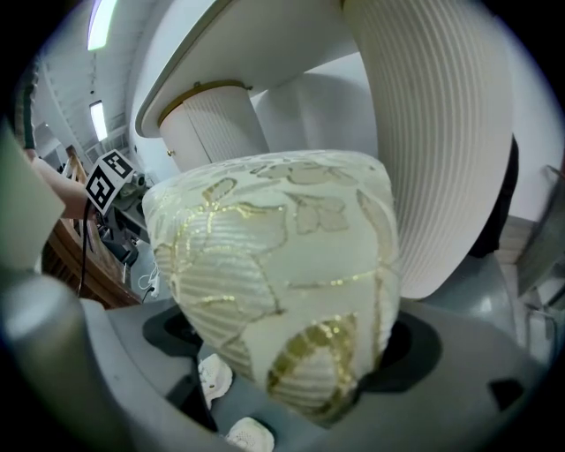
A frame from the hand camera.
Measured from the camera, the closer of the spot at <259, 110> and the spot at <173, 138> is the spot at <173, 138>.
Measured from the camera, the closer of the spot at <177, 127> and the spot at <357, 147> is the spot at <177, 127>.
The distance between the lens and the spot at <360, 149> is 19.8 inches.
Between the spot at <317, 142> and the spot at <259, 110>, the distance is 13.6 inches.
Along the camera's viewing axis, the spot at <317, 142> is 22.7 inches out.
